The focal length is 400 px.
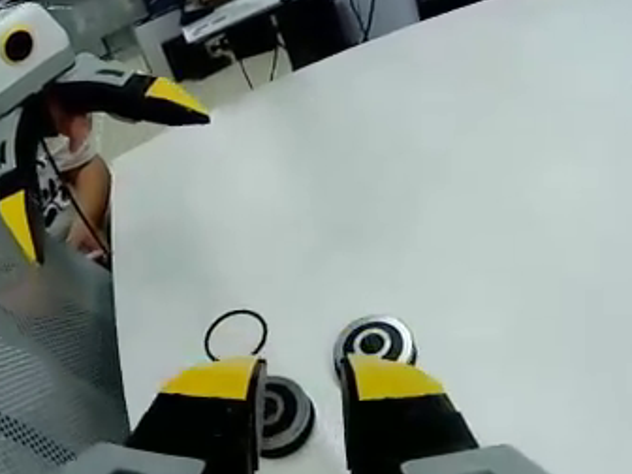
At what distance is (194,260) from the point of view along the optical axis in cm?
32.2

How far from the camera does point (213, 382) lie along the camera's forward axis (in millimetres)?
94

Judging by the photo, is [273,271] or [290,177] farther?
[290,177]

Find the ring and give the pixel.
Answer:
(237, 335)

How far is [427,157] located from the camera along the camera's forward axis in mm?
342

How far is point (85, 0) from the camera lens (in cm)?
364.2

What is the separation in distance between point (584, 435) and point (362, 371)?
0.138m

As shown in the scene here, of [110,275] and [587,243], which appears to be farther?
[110,275]

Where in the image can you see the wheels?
(283,410)

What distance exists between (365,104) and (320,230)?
216 millimetres

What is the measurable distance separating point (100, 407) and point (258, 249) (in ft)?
0.580

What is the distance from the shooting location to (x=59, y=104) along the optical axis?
245 millimetres

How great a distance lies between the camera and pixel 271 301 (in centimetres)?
26.8

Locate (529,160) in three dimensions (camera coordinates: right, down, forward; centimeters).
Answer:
(18.1, -5.7, 29.7)

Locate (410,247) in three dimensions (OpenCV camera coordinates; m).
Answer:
(0.065, 0.008, 0.271)

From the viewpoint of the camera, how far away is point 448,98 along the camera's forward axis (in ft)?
1.351

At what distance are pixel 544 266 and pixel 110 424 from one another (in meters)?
0.314

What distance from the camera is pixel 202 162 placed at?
0.454m

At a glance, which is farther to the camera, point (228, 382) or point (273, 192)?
point (273, 192)
